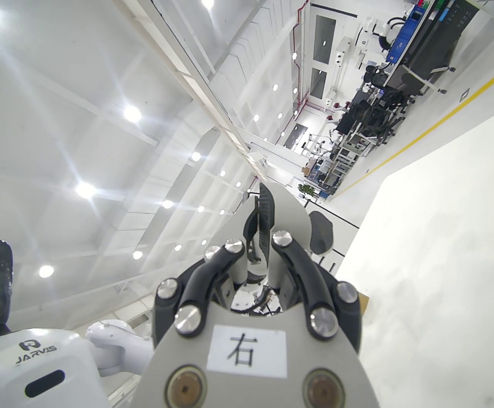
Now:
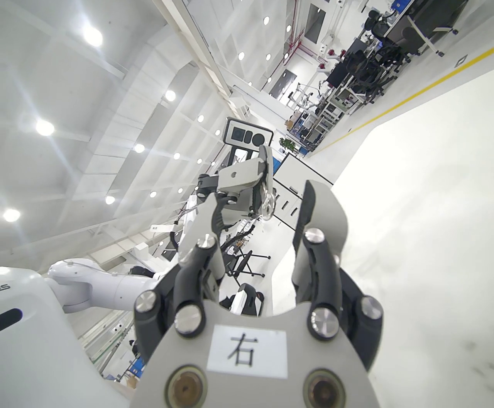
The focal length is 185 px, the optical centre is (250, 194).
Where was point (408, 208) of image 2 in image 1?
[429, 260]
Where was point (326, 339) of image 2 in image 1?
on the gripper
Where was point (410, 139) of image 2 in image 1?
[420, 189]
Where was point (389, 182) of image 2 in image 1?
[408, 232]
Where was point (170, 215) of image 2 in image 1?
hidden
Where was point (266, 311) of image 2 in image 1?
hidden
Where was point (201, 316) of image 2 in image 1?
on the gripper
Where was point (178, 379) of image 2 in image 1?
on the gripper
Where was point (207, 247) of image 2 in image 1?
moved
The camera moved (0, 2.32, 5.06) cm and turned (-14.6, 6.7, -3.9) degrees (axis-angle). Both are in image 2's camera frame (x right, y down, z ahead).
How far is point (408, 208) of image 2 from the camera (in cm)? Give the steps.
Same point in image 1: (429, 260)
Lens distortion: too large to triangulate
Estimated depth ≈ 27.3 cm
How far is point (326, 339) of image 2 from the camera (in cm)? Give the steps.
Same point in image 1: it moves with the camera, so can't triangulate
Estimated depth ≈ 6.1 cm
